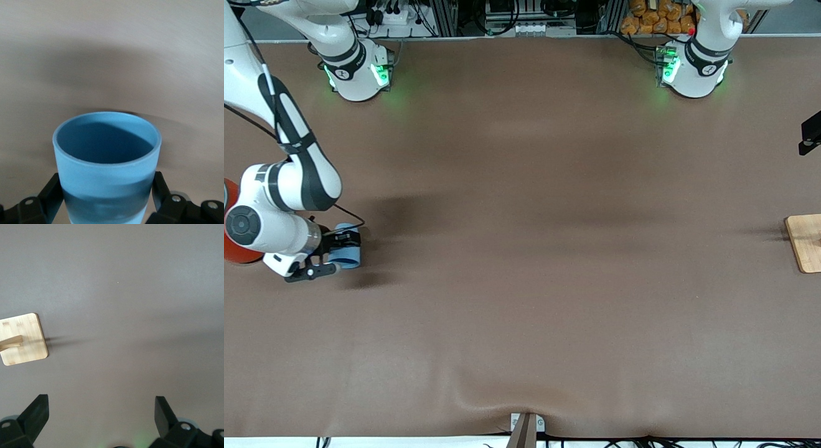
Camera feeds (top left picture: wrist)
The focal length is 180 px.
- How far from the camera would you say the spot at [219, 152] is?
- 17.0 centimeters
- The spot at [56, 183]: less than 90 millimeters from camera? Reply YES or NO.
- NO
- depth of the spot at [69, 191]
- 12.0 centimeters
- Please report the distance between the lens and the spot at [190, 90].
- 15.6 centimeters
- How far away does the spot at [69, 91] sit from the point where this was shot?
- 17.3 centimeters
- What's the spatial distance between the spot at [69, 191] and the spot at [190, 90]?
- 12.6 centimeters
